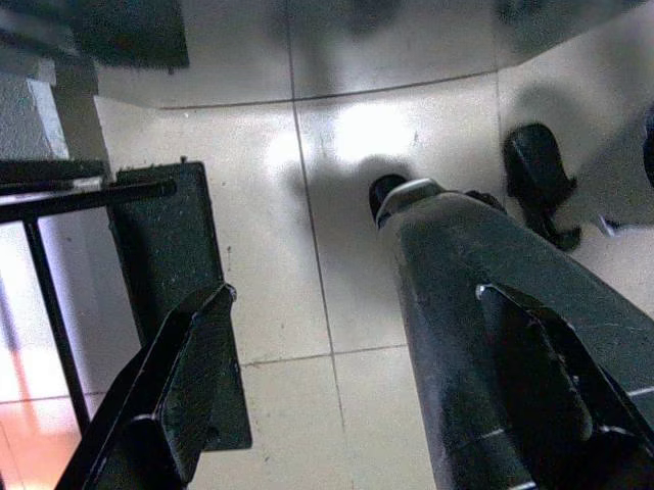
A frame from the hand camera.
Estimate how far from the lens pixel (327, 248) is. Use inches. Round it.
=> 25 inches.
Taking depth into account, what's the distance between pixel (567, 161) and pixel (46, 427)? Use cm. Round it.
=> 94 centimeters.
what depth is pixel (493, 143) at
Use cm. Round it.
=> 60 centimeters.
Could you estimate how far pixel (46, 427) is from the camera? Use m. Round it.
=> 0.71 meters.
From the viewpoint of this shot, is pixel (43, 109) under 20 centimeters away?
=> No.
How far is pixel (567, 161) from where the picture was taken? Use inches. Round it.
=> 23 inches.
